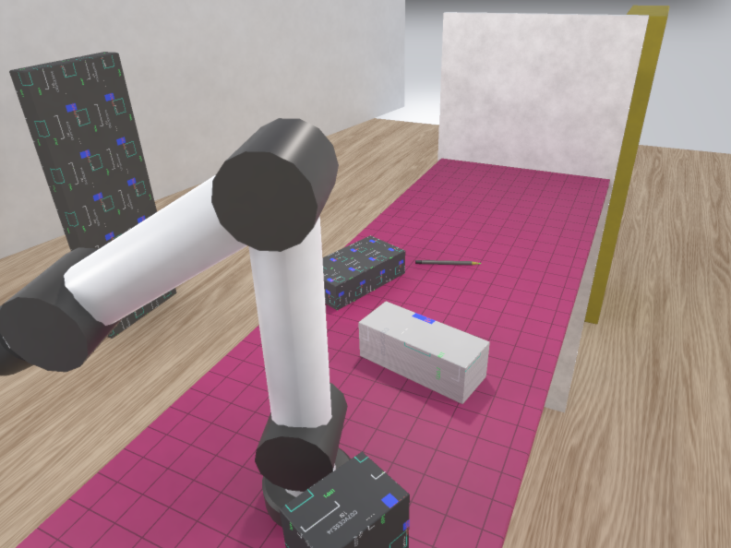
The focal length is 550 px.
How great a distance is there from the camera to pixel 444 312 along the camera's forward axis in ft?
3.388

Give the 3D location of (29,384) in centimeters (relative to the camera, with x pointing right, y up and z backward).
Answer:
(-139.1, -45.6, -227.2)

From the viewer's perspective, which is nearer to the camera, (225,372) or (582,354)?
(225,372)

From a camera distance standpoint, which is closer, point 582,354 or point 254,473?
point 254,473

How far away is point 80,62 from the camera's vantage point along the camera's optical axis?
210.8 cm

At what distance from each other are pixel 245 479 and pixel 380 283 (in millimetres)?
502

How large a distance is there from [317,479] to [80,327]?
0.293m

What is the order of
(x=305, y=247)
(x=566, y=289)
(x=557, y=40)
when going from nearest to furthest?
1. (x=305, y=247)
2. (x=566, y=289)
3. (x=557, y=40)

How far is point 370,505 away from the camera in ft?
1.588

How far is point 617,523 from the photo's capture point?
5.419 feet

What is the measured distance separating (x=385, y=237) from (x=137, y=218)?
1.634 meters

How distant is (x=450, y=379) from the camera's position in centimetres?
81.7

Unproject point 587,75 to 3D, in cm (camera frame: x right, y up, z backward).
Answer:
(59.9, 53.7, -148.2)

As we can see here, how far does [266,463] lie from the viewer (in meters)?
0.605

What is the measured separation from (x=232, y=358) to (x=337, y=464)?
1.061 ft

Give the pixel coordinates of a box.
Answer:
(425, 351)

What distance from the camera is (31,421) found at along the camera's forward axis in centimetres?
209.0

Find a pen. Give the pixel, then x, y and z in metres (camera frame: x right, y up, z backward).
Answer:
(446, 262), at (0.174, 0.025, -1.181)

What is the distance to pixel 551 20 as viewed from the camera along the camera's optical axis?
1459 millimetres
